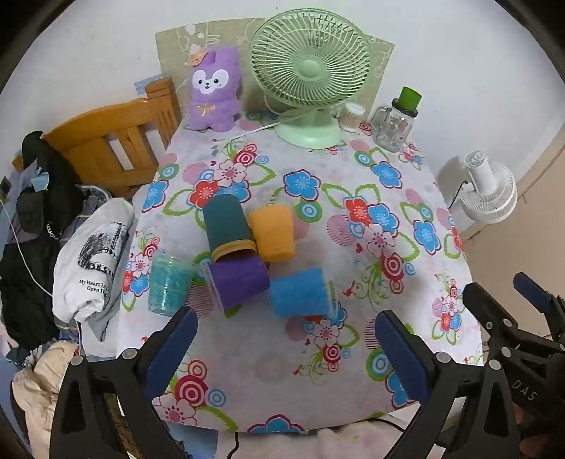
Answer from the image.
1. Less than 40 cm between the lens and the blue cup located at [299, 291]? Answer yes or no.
yes
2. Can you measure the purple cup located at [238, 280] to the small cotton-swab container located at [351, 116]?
50.6 cm
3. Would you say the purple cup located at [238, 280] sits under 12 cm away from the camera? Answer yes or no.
no
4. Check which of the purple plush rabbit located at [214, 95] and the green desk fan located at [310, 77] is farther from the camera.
the purple plush rabbit
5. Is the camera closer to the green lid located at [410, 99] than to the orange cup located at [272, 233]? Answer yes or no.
no
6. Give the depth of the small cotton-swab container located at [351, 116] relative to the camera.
48.7 cm
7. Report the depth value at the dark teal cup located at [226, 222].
31.0 cm
